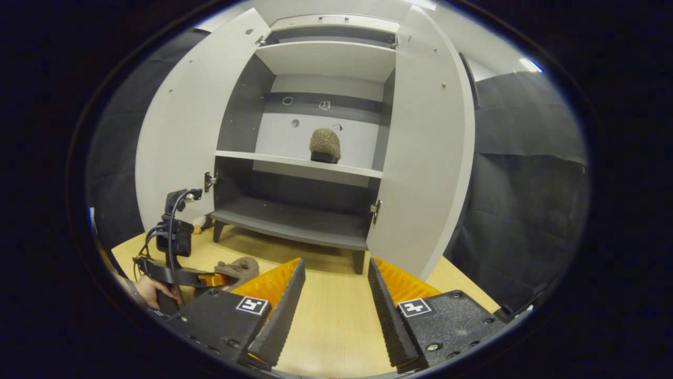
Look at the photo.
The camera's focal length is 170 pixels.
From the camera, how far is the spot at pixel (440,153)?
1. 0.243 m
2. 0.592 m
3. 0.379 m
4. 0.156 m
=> 4.
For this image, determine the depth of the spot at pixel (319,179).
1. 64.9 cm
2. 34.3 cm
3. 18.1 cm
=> 1.
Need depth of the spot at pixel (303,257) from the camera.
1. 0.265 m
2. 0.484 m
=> 2.
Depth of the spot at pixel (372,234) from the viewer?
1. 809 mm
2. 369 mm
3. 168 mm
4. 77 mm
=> 2.
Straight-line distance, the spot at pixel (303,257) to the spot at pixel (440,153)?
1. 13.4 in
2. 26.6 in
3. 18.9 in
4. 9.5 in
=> 3.
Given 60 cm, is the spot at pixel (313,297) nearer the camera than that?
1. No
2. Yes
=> 2.
